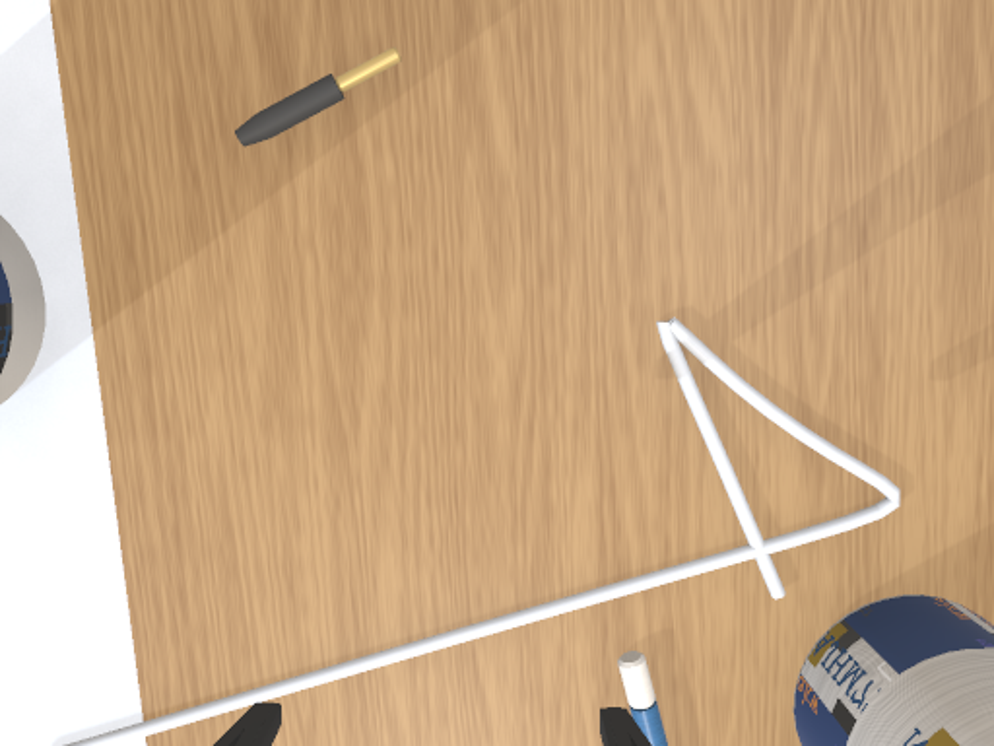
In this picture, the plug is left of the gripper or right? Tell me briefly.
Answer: left
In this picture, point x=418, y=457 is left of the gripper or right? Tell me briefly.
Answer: left
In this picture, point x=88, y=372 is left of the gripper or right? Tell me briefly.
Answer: left
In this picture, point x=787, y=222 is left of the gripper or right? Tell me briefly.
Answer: right
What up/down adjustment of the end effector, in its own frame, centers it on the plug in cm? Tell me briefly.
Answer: 13.6 centimetres up relative to the gripper axis.
